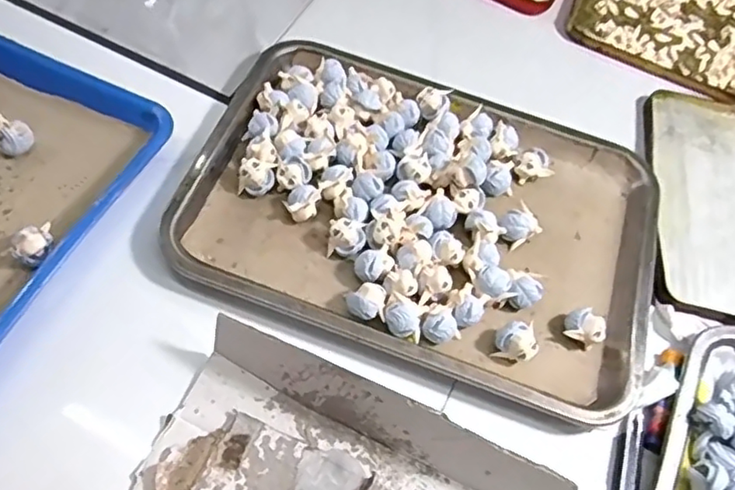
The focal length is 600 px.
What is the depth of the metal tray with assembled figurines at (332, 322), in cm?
46.0
